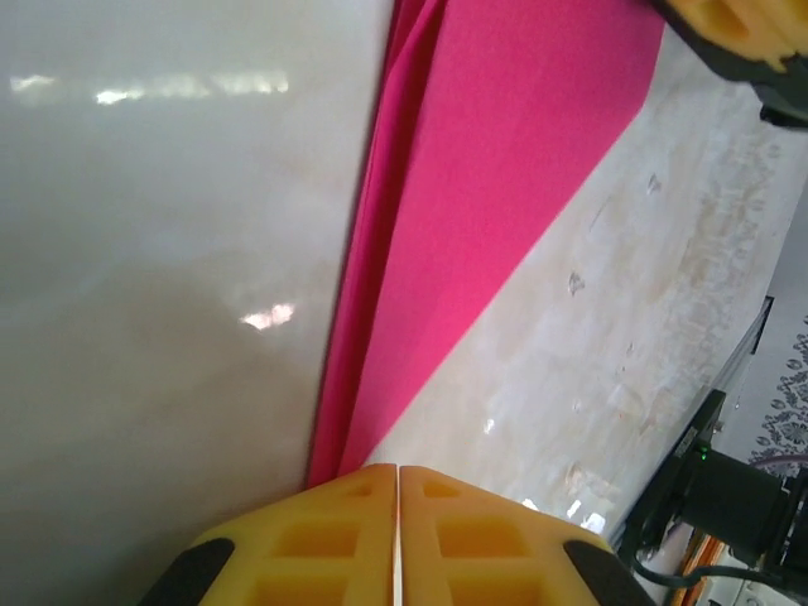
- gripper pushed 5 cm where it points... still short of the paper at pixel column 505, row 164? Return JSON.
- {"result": false}
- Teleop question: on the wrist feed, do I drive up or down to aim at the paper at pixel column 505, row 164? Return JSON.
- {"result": "up"}
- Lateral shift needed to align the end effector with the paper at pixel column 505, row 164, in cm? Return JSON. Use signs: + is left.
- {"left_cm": -2.0}
